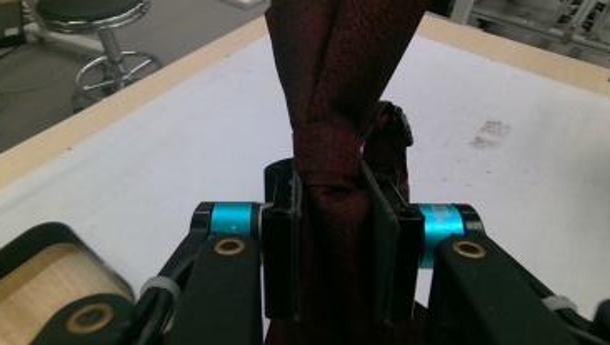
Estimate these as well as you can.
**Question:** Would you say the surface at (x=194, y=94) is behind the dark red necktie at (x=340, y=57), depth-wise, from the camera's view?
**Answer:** yes

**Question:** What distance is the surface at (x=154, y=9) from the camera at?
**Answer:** 194.9 centimeters

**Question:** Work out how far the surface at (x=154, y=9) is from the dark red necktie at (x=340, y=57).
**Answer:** 223.2 centimeters

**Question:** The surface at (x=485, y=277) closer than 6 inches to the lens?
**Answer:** yes

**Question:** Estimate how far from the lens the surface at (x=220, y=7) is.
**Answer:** 198.9 centimeters

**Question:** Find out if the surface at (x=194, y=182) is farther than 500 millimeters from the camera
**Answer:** no

